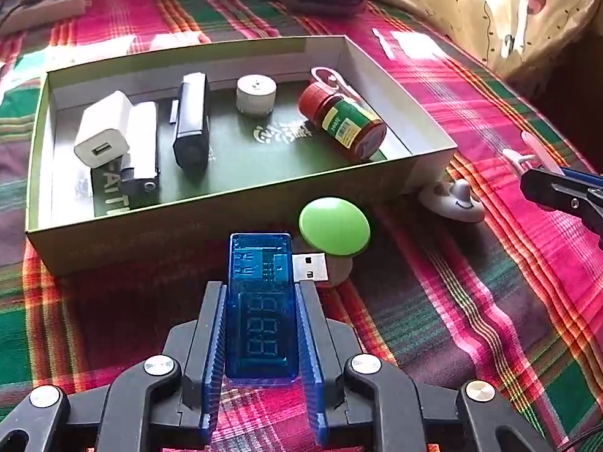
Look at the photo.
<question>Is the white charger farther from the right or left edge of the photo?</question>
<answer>Right.</answer>
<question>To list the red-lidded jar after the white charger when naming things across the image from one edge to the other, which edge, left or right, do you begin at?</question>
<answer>Left.</answer>
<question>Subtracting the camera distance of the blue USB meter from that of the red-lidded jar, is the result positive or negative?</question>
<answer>Positive.</answer>
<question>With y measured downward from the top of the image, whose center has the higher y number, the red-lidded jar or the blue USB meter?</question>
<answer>The blue USB meter.</answer>
